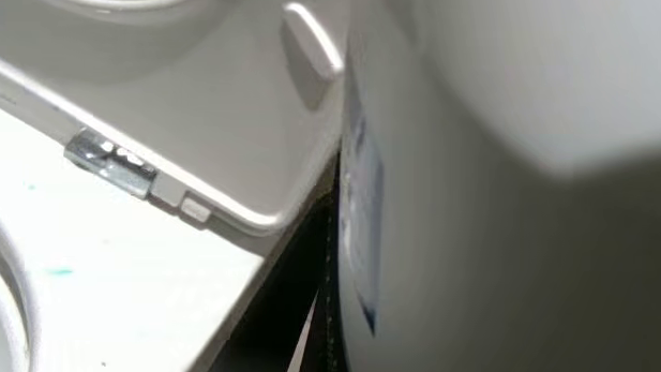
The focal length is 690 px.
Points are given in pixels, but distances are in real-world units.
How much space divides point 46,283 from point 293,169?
0.165 metres

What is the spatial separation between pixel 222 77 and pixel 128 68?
58 mm

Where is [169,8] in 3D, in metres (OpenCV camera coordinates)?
(-0.084, -0.094, 0.394)

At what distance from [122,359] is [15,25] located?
0.203m

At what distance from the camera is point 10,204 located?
461mm

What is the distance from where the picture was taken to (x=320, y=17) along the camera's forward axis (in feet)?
1.187

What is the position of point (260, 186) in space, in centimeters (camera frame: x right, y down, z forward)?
(-4.2, 0.1, 44.8)

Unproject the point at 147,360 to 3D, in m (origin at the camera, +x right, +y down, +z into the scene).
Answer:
(-0.113, 0.109, 0.443)

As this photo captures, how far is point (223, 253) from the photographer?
49.6 centimetres

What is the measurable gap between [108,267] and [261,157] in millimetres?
126

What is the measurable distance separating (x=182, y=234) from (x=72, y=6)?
158mm

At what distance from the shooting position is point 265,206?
0.457 meters

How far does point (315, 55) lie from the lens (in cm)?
37.4

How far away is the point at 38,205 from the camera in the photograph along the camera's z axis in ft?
1.531

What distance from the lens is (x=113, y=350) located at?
1.440ft

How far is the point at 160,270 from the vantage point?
474 mm

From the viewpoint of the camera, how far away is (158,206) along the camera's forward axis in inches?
19.36

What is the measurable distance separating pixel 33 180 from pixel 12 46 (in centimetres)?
8.3
